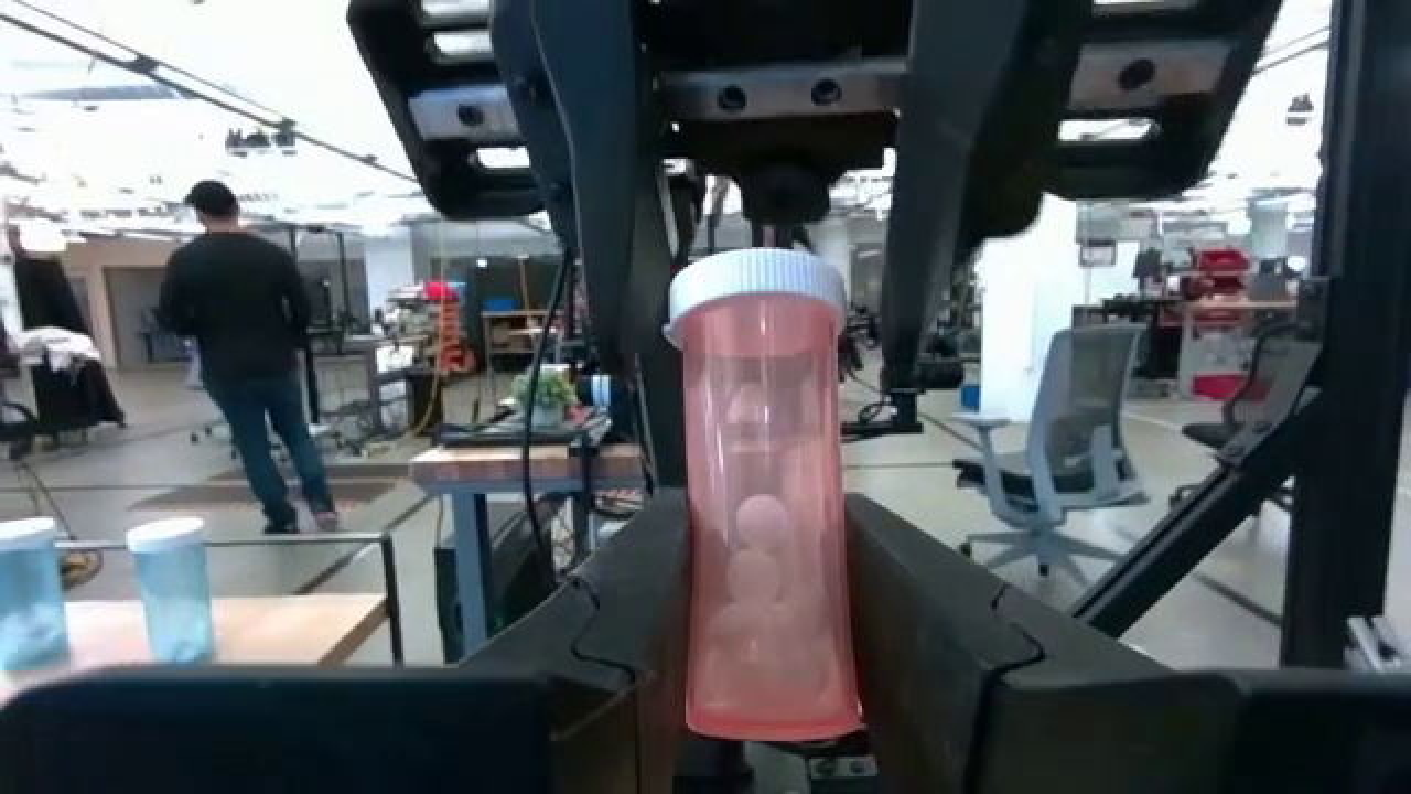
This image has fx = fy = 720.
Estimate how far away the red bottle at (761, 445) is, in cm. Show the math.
Real size ~ 7.0 cm
Endpoints: (752, 249), (775, 743)
Size in pixels = sqrt((775 - 752)**2 + (743 - 249)**2) = 495 px
Distance from the camera = focal length * real size / size in pixels = 720 * 7.0 / 495 = 10.2 cm
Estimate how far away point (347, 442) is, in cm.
484.7
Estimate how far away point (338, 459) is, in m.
4.523
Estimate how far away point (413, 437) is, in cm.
501.5
